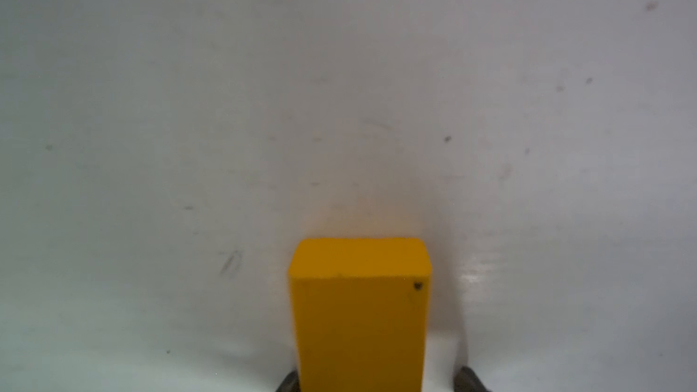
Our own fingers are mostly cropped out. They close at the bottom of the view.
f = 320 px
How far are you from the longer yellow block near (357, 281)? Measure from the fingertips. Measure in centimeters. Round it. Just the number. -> 5
